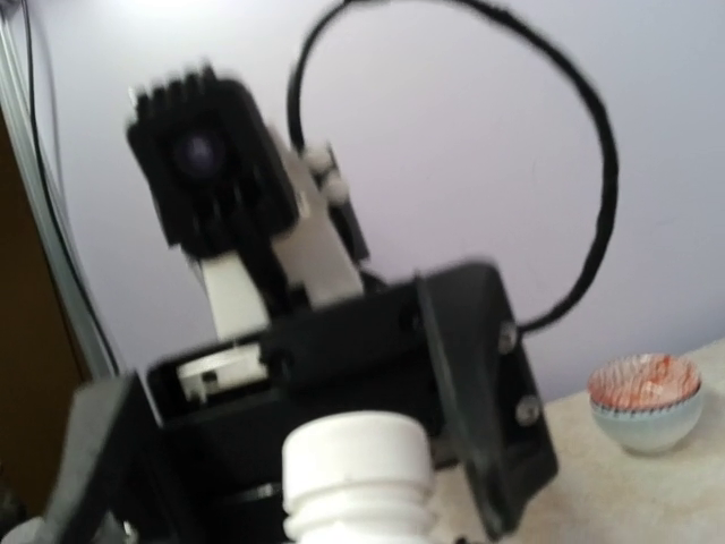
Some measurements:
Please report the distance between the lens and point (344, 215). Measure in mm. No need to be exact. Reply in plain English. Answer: In camera coordinates, point (344, 215) has a depth of 256 mm.
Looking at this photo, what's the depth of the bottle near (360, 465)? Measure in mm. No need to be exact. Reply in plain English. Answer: The bottle near (360, 465) has a depth from the camera of 85 mm.
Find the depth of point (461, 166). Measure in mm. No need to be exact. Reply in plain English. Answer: In this image, the depth of point (461, 166) is roughly 726 mm.
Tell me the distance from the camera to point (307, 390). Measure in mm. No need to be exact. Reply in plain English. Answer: The z-distance from the camera to point (307, 390) is 165 mm.
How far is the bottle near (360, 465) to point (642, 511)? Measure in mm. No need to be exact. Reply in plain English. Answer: The real-world distance between the bottle near (360, 465) and point (642, 511) is approximately 496 mm.
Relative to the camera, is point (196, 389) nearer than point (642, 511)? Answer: Yes
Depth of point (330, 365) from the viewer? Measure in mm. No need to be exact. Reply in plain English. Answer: The distance between the lens and point (330, 365) is 160 mm.
